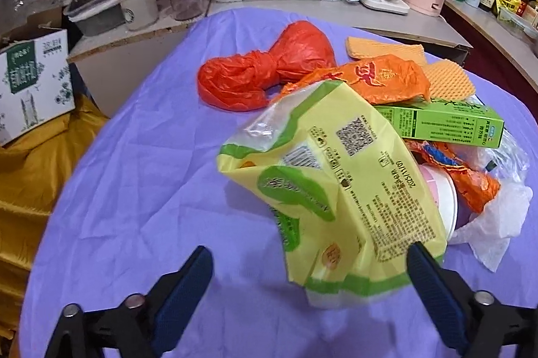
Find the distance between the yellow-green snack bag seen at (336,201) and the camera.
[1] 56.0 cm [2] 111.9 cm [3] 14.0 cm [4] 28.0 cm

3

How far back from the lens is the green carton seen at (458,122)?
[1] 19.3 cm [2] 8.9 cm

1

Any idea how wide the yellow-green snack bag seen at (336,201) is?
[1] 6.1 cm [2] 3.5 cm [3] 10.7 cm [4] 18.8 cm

3

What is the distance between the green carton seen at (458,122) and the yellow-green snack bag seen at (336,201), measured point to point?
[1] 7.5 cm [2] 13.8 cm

2

